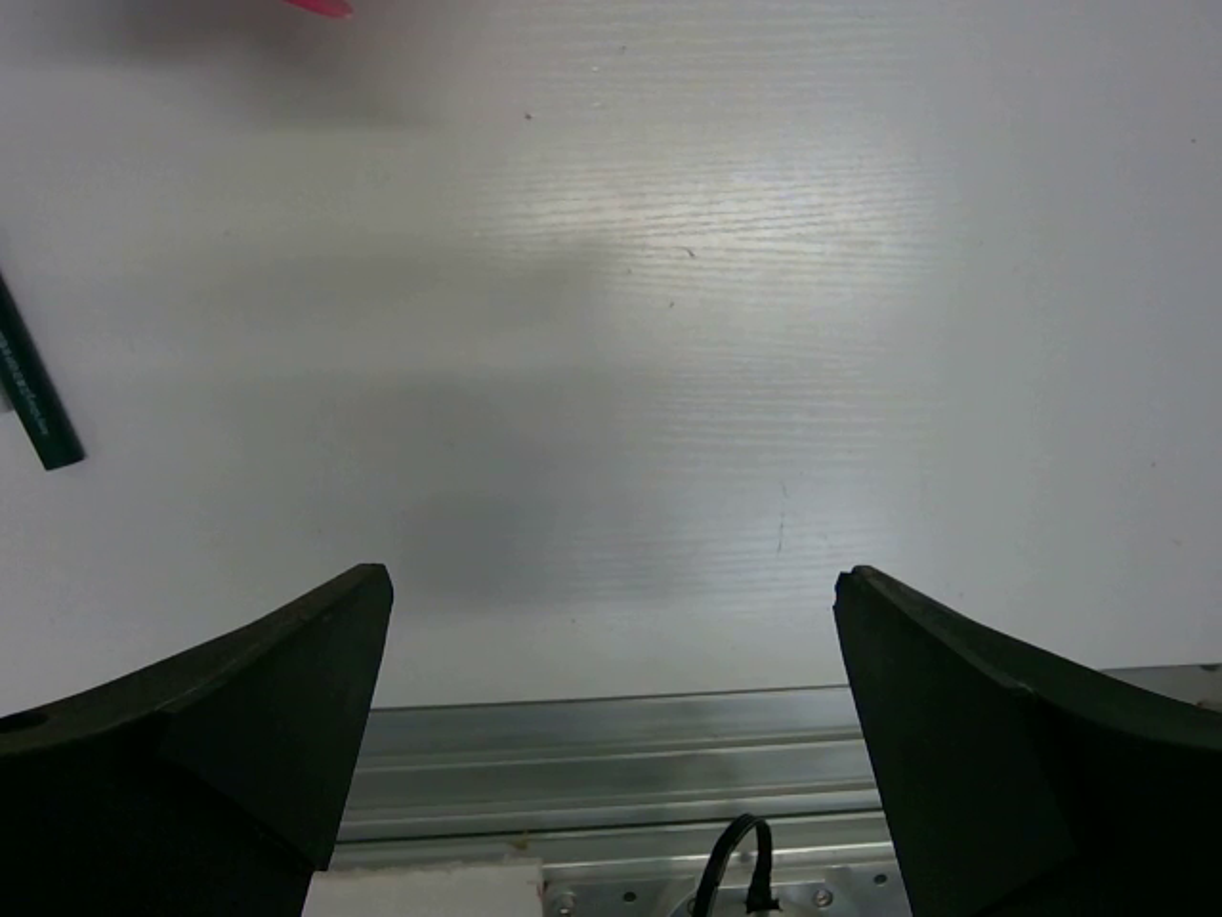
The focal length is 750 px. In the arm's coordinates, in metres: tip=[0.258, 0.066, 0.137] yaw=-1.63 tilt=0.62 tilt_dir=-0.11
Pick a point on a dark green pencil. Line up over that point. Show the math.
Dark green pencil: at (23, 373)
Going straight down, the gripper lands at: (597, 428)
Offset right in the image ≈ -0.212 m
Offset up in the image ≈ 0.025 m
Image right, in the arm's axes = (cos(yaw), sin(yaw)) = (cos(-1.63), sin(-1.63)) = (-0.059, -0.998)
Image up, in the arm's axes = (-sin(yaw), cos(yaw)) = (0.998, -0.059)
Move = offset right × image right + offset up × image up = -0.212 × (-0.059, -0.998) + 0.025 × (0.998, -0.059) = (0.037, 0.210) m
New position = tip + move = (0.258, 0.066) + (0.037, 0.210) = (0.295, 0.276) m
Length of the move = √(0.037² + 0.210²) = 0.213 m
Lined up to begin with (within 0.02 m)? 0.213 ≥ 0.02, so no
